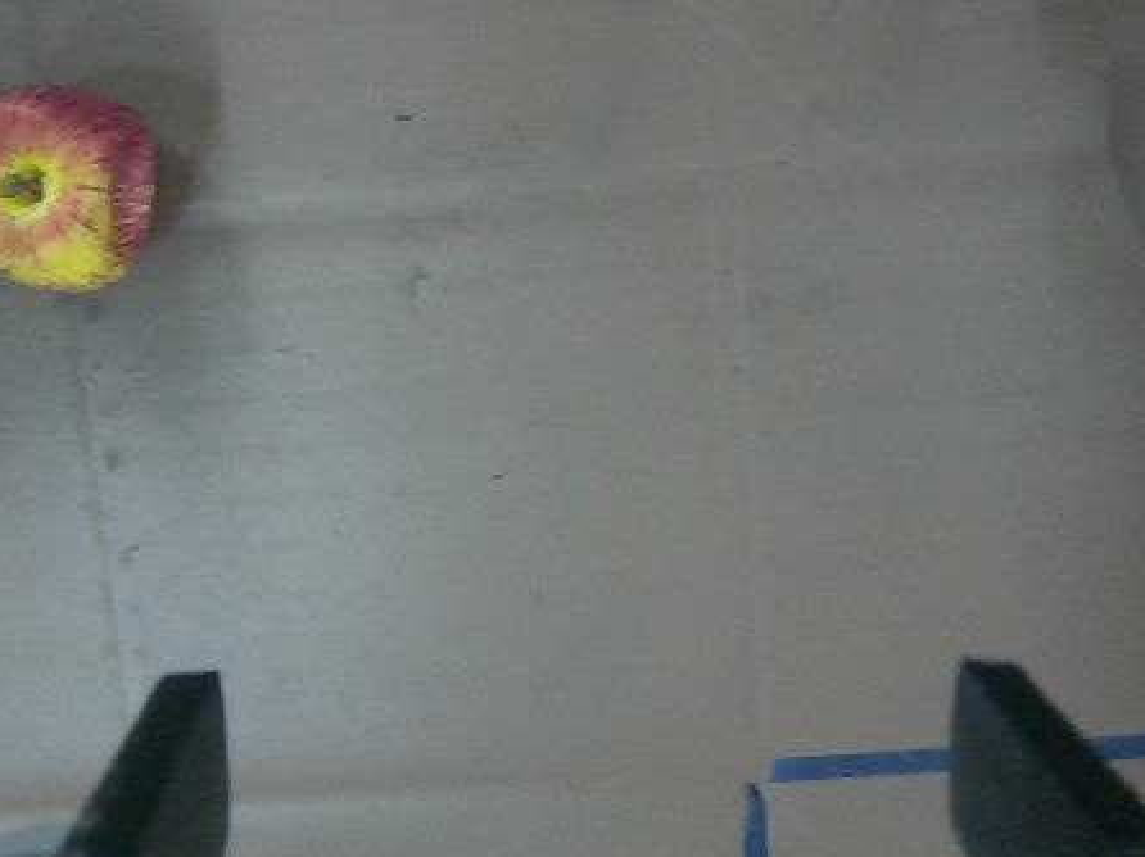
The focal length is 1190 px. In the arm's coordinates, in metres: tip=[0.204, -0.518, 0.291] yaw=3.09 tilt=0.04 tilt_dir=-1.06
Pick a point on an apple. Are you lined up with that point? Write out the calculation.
Apple: at (52, 165)
Where the gripper would land: (547, 366)
Offset right in the image ≈ -0.159 m
Offset up in the image ≈ 0.080 m
Image right, in the arm's axes = (cos(yaw), sin(yaw)) = (cos(3.09), sin(3.09)) = (-0.999, 0.052)
Image up, in the arm's axes = (-sin(yaw), cos(yaw)) = (-0.052, -0.999)
Move = offset right × image right + offset up × image up = -0.159 × (-0.999, 0.052) + 0.080 × (-0.052, -0.999) = (0.155, -0.088) m
Target = tip + move = (0.204, -0.518) + (0.155, -0.088) = (0.359, -0.606) m
Length of the move = √(0.155² + (-0.088)²) = 0.178 m
Lined up (within 0.02 m)? 0.178 ≥ 0.02, so no
